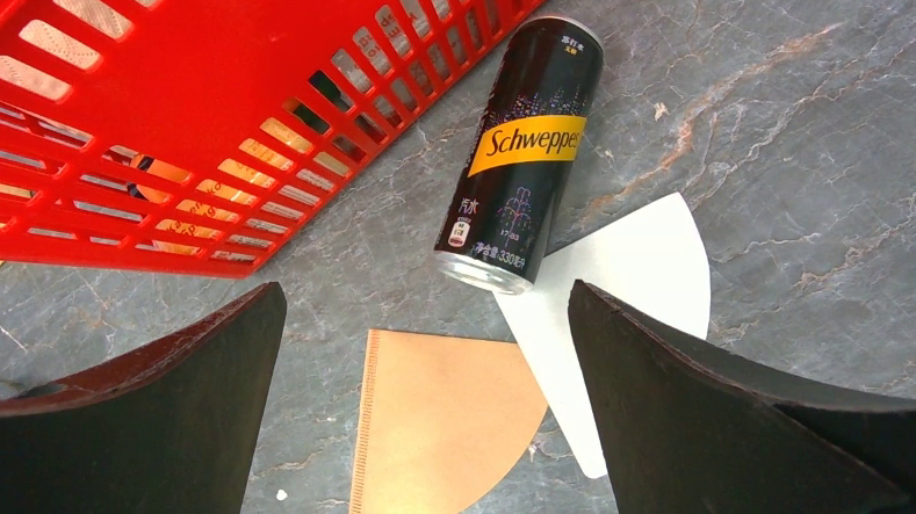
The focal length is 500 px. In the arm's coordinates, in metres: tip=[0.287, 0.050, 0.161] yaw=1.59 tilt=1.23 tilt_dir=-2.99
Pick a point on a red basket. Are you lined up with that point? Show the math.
Red basket: at (179, 93)
Where the gripper would land if it went straight down: (519, 345)
Error right in the picture: about -0.101 m
Error up in the picture: about 0.088 m
Picture right, in the arm's axes = (cos(yaw), sin(yaw)) = (cos(1.59), sin(1.59)) = (-0.019, 1.000)
Picture up, in the arm's axes = (-sin(yaw), cos(yaw)) = (-1.000, -0.019)
Move = error right * picture right + error up * picture up = -0.101 * (-0.019, 1.000) + 0.088 * (-1.000, -0.019) = (-0.086, -0.103) m
Target = tip + move = (0.287, 0.050) + (-0.086, -0.103) = (0.201, -0.053) m
Distance to move = sqrt((-0.086)^2 + (-0.103)^2) = 0.134 m
Lined up (within 0.02 m)? 0.134 >= 0.02, so no
